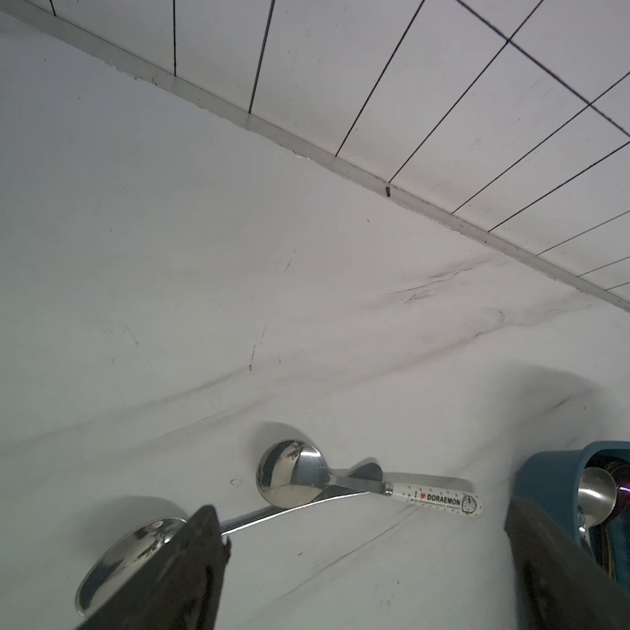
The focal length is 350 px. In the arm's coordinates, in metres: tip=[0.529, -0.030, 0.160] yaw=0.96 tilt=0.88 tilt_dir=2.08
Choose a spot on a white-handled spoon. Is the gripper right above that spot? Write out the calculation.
White-handled spoon: pixel (292, 480)
Going straight down, the gripper lands at: (251, 470)
Error right in the picture ~ 0.025 m
Error up in the picture ~ -0.007 m
Picture right, in the arm's axes = (cos(yaw), sin(yaw)) = (cos(0.96), sin(0.96)) = (0.574, 0.819)
Picture up, in the arm's axes = (-sin(yaw), cos(yaw)) = (-0.819, 0.574)
Move = error right * picture right + error up * picture up = 0.025 * (0.574, 0.819) + (-0.007) * (-0.819, 0.574) = (0.020, 0.016) m
Target = tip + move = (0.529, -0.030) + (0.020, 0.016) = (0.549, -0.014) m
Distance to move = sqrt(0.020**2 + 0.016**2) = 0.026 m
Lined up (within 0.02 m)? 0.026 >= 0.02, so no
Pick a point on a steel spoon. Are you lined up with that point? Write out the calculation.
Steel spoon: pixel (131, 556)
Going straight down, the gripper lands at: (251, 470)
Error right in the picture ~ -0.058 m
Error up in the picture ~ -0.033 m
Picture right, in the arm's axes = (cos(yaw), sin(yaw)) = (cos(0.96), sin(0.96)) = (0.574, 0.819)
Picture up, in the arm's axes = (-sin(yaw), cos(yaw)) = (-0.819, 0.574)
Move = error right * picture right + error up * picture up = -0.058 * (0.574, 0.819) + (-0.033) * (-0.819, 0.574) = (-0.006, -0.066) m
Target = tip + move = (0.529, -0.030) + (-0.006, -0.066) = (0.523, -0.096) m
Distance to move = sqrt((-0.006)**2 + (-0.066)**2) = 0.066 m
Lined up (within 0.02 m)? 0.066 >= 0.02, so no
